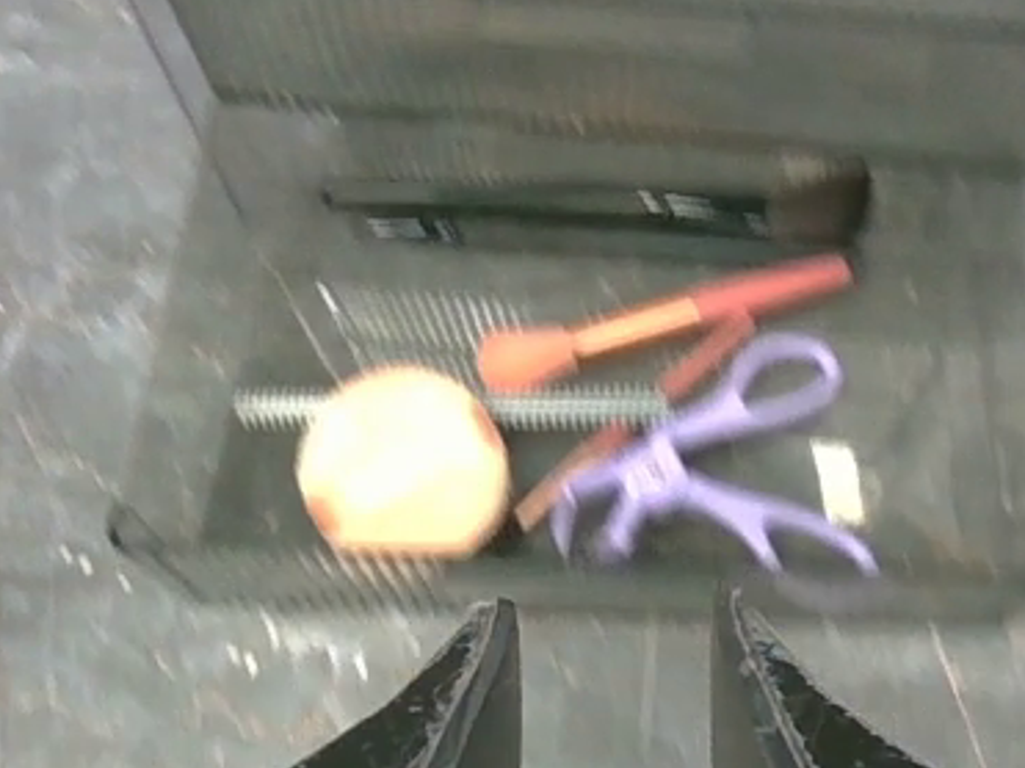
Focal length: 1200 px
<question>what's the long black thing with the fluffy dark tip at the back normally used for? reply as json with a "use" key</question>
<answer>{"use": "applying makeup or powder"}</answer>
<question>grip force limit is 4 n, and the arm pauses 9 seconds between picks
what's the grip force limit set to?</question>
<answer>the grip force limit is 4 n.</answer>
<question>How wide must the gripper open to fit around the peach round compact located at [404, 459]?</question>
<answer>around 6.0 cm</answer>
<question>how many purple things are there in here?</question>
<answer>just one</answer>
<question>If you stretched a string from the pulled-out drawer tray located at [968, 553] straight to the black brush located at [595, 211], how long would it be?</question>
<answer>around 15.6 cm</answer>
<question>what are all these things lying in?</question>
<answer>a dark grey tray or drawer</answer>
